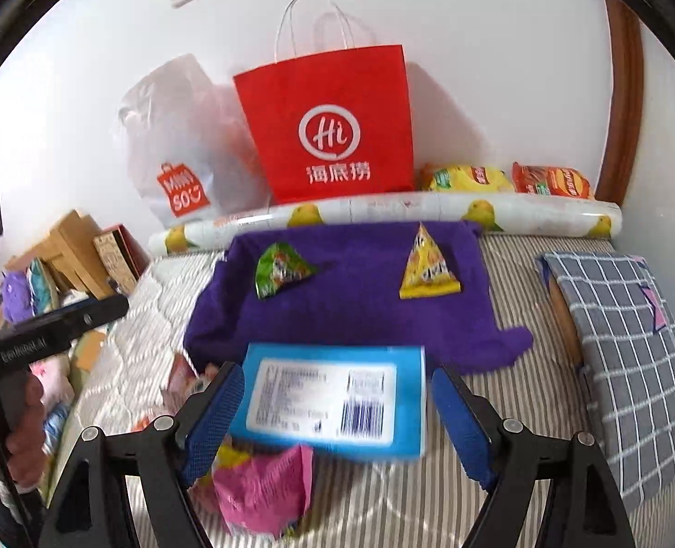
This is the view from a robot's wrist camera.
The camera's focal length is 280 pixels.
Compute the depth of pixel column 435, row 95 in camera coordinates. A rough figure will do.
16 inches
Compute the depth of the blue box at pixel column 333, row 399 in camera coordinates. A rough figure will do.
8 inches
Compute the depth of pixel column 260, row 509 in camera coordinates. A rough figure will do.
6 inches
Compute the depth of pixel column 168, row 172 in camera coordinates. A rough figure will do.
15 inches
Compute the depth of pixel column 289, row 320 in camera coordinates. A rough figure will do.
13 inches
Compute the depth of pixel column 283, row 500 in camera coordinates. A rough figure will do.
6 inches
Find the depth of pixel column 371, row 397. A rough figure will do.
8 inches
